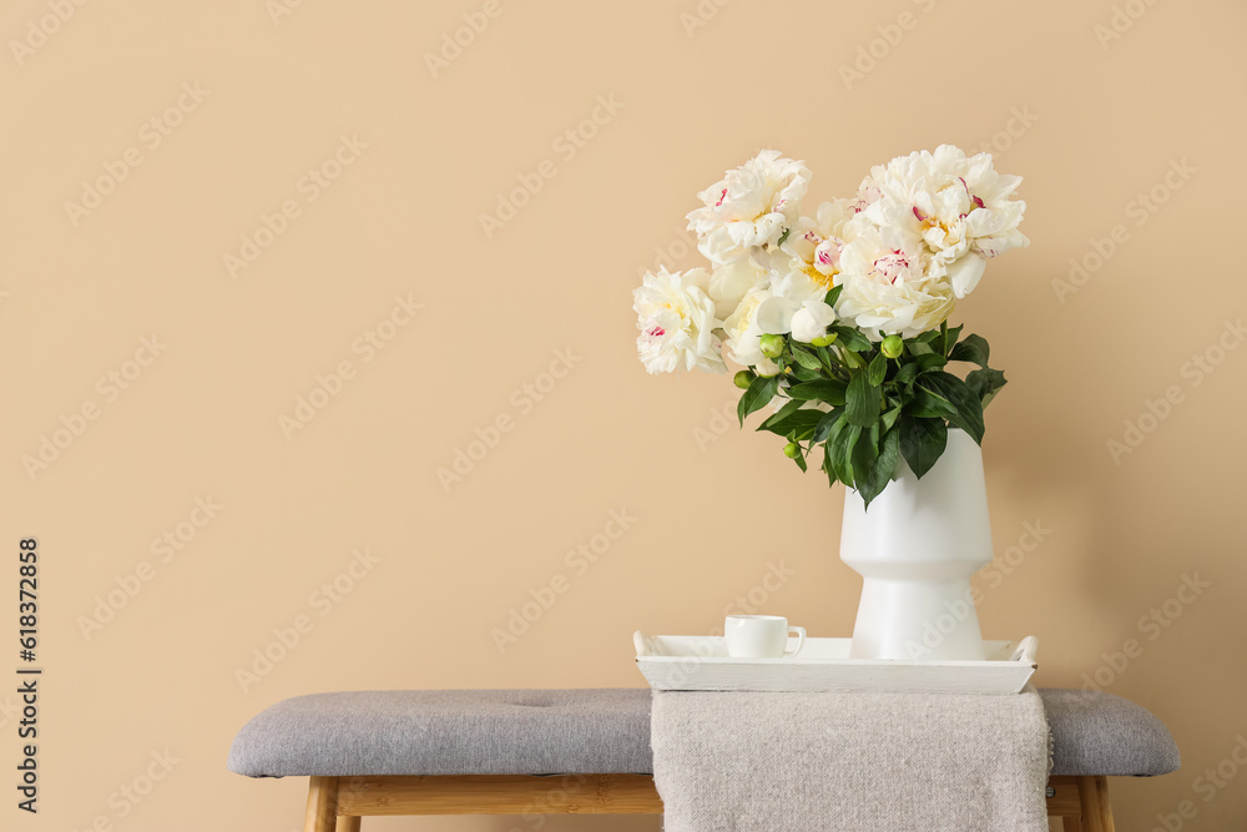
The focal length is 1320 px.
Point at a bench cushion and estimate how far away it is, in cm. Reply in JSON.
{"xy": [589, 734], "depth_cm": 131.0}
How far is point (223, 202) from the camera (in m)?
1.815
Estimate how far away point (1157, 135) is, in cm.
179.2
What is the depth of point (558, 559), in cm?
175.3
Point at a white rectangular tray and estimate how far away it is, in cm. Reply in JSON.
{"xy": [823, 667], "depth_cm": 132.1}
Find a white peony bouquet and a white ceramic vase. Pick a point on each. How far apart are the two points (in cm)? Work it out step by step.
White peony bouquet: at (839, 306), depth ≈ 138.6 cm
White ceramic vase: at (920, 558), depth ≈ 142.0 cm
Offset across the image ≈ 28.5 cm
Depth offset = 142.0 − 138.6 = 3.4 cm
Straight-line distance = √(offset across the image² + depth offset²) = √(28.5² + 3.4²) = 28.7 cm
